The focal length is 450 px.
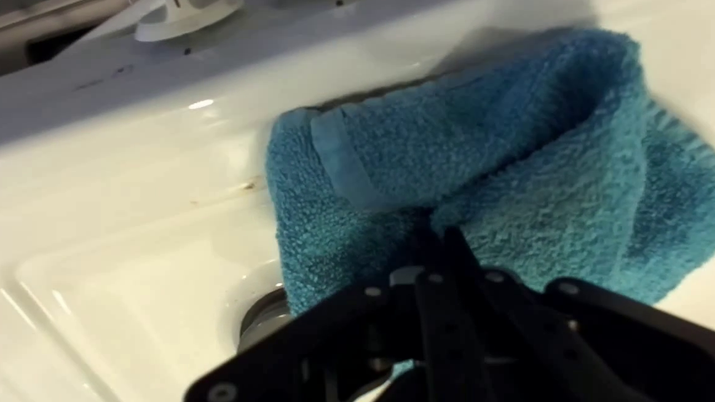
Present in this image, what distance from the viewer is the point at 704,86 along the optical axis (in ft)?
0.658

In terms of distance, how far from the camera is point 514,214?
0.157 m

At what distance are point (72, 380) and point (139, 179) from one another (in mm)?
144

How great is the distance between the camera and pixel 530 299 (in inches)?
4.50

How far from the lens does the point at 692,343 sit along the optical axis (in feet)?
0.319

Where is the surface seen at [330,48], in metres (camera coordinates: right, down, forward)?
(-0.011, -0.060, 0.177)

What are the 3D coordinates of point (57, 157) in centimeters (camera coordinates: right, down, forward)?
(-12.5, -1.8, 18.8)

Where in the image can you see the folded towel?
[516, 165]

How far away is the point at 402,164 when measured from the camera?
0.165 meters

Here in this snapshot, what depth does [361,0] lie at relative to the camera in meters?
0.202

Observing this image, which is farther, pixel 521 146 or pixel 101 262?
pixel 101 262

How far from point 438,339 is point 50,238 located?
201mm

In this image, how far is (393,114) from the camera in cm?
16.9

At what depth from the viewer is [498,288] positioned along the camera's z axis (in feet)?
0.400

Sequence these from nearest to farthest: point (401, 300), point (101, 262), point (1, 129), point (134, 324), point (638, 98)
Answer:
point (401, 300) → point (638, 98) → point (1, 129) → point (101, 262) → point (134, 324)

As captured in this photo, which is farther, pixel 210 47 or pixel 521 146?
pixel 210 47

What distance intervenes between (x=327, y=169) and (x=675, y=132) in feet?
0.455

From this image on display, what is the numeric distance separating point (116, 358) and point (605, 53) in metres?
0.291
